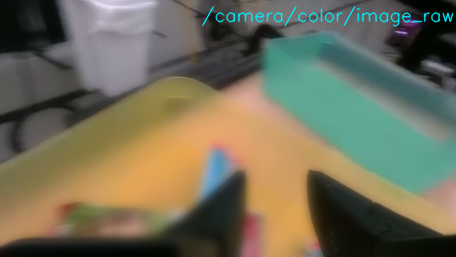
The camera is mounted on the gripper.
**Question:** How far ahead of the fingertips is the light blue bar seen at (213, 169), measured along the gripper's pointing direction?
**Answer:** approx. 86 mm

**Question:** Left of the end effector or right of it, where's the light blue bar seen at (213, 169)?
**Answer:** left

